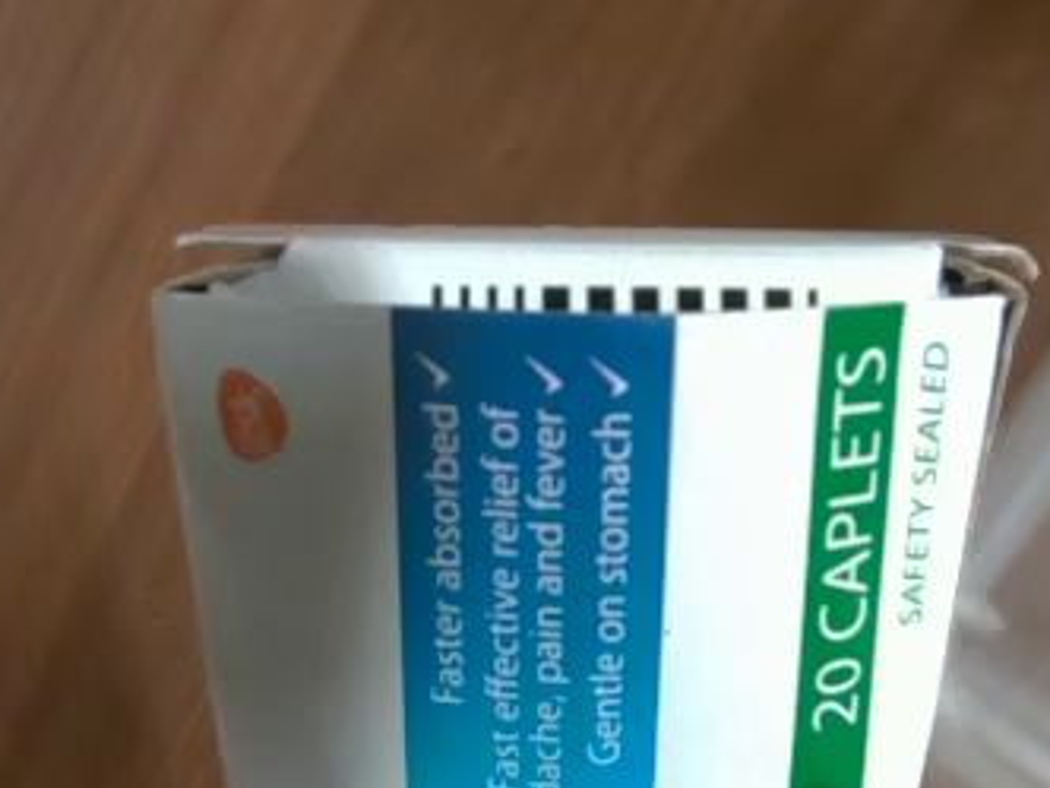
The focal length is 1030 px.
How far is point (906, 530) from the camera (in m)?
0.06
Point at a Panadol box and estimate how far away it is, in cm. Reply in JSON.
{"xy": [577, 457], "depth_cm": 5.7}
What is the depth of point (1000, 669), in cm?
27.3
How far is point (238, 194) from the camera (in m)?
0.31
